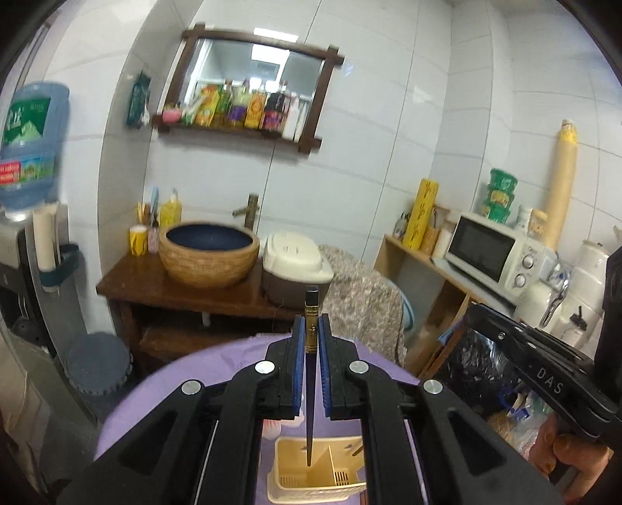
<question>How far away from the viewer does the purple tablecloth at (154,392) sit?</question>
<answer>Roughly 33.6 cm from the viewpoint.</answer>
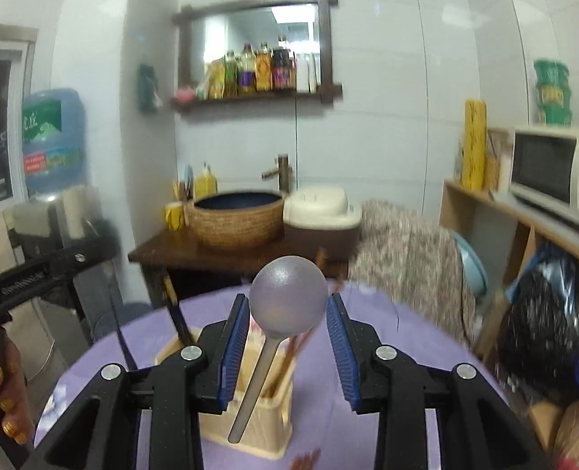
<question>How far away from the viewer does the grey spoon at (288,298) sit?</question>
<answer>Roughly 11.7 cm from the viewpoint.</answer>
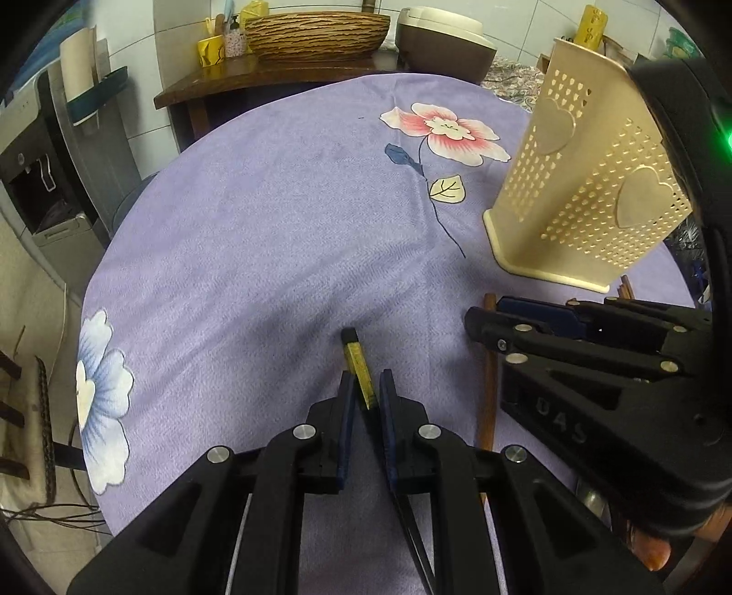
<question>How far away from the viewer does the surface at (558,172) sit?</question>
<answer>Roughly 10.8 cm from the viewpoint.</answer>
